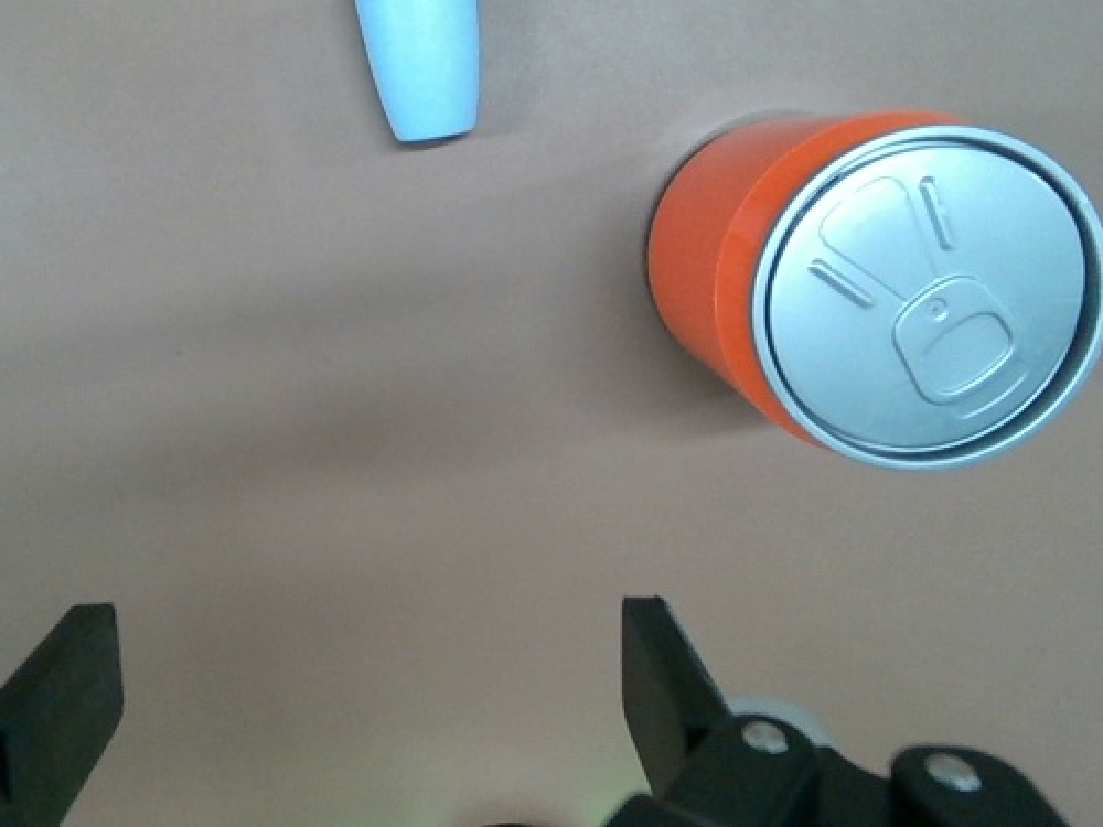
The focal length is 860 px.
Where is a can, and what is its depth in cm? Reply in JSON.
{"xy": [892, 276], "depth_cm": 39.5}
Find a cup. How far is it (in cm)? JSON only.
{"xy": [415, 5], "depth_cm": 51.2}
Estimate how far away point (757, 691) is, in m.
0.654
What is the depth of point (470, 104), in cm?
55.0
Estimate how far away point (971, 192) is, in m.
0.386
